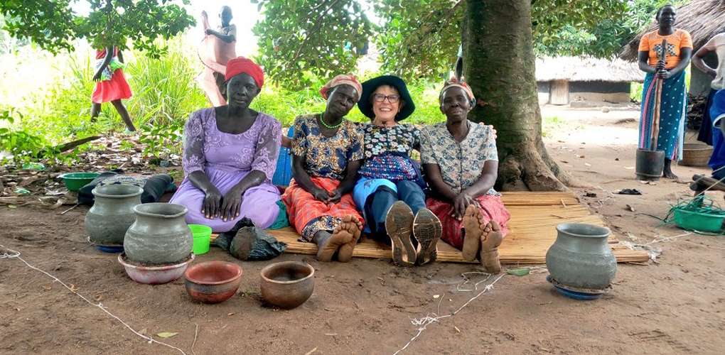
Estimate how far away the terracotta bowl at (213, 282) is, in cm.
259.6
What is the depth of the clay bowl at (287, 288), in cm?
255.5
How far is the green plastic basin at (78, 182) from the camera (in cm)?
469.5
